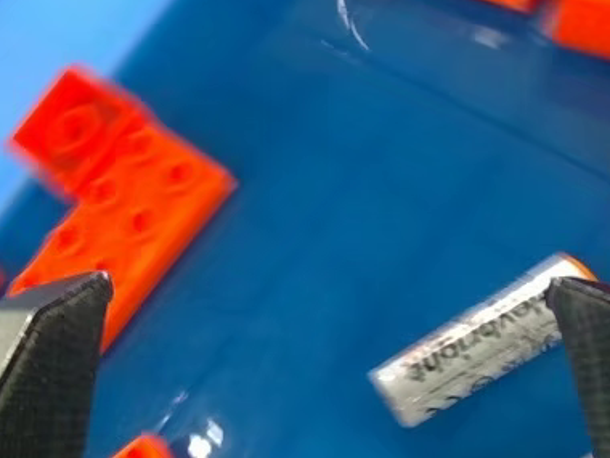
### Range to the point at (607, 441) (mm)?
90

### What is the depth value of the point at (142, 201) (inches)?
6.3

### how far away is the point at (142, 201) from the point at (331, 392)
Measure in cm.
6.7

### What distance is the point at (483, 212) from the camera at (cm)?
14.8

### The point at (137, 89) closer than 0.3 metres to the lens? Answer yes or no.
Yes.

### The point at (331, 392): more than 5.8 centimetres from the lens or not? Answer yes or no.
Yes.

